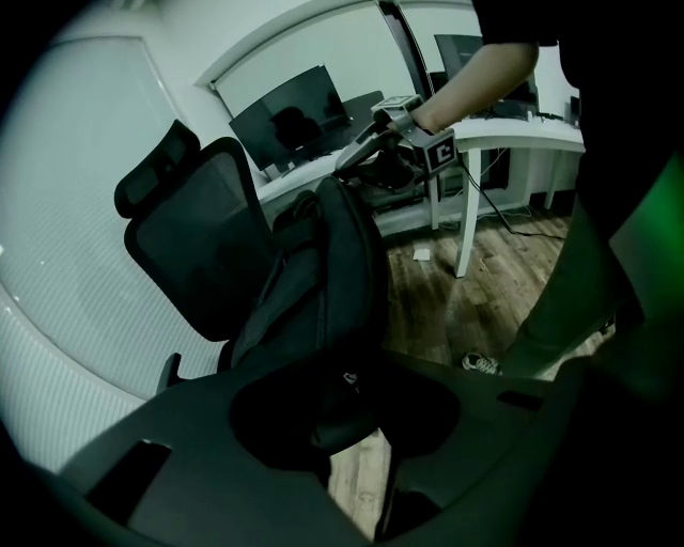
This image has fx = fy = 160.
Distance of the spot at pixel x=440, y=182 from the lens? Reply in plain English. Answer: It's roughly 122.7cm from the lens.
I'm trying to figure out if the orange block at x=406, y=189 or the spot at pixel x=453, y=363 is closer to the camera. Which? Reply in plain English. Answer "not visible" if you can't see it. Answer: not visible
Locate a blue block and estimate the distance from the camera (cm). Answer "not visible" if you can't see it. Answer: not visible
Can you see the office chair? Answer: Yes
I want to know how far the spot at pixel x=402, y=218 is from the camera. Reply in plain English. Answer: About 139.4cm.
